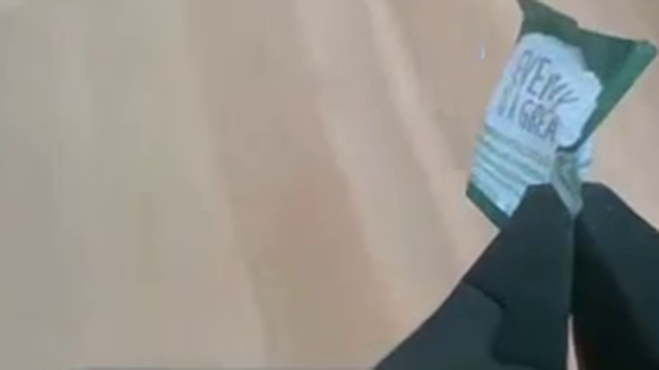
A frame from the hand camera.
Is the point at 178,266 more remote from the camera than the point at 560,301? Reply YES or NO. Answer: YES.
Is the point at 646,257 more remote from the camera than the point at 296,115? Reply YES or NO. Answer: NO.
Say how far the point at 296,115 is from the point at 285,219. Answer: Roughly 51 millimeters.
Tell me the distance from the viewpoint to the point at 166,108. Answer: Roughly 361 millimeters.
In this picture, how far from the camera is the point at 273,254? Answer: Roughly 324 millimeters.
Next, the distance between the point at 166,108 and the point at 560,301. Answer: Roughly 310 millimeters.
Estimate the distance that separates the point at 178,266 and the point at 646,257. Answer: Roughly 269 millimeters.
